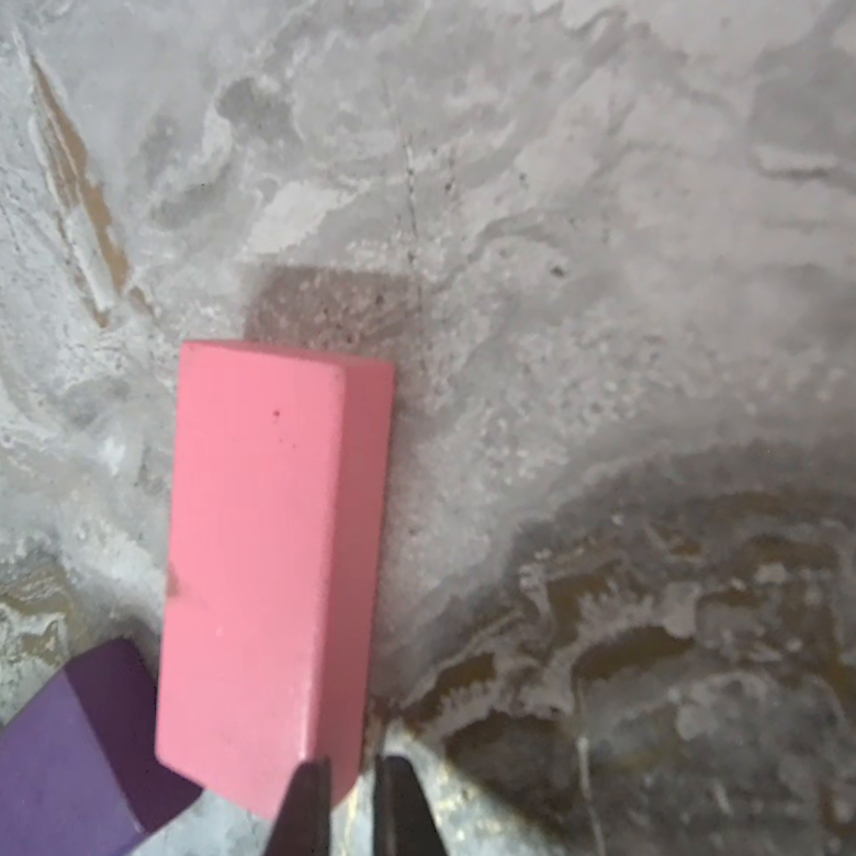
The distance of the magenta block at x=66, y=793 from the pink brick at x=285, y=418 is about 7.8cm.
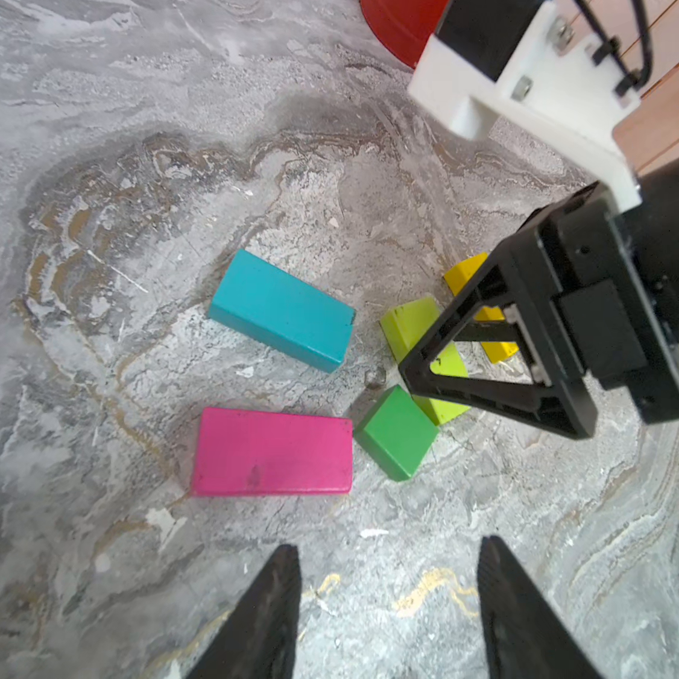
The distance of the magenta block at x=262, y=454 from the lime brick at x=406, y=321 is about 9.1cm.
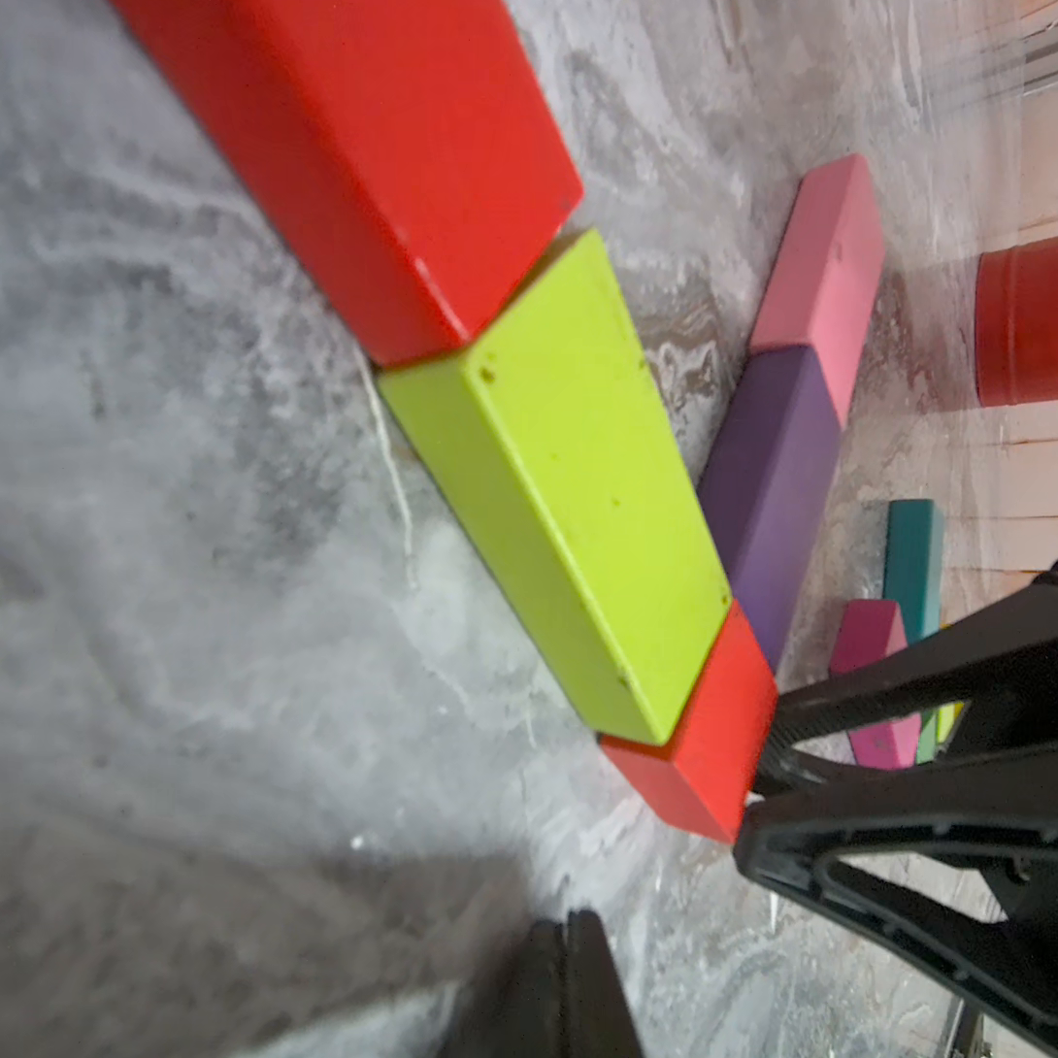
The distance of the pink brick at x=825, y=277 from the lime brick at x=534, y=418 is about 10.5cm.
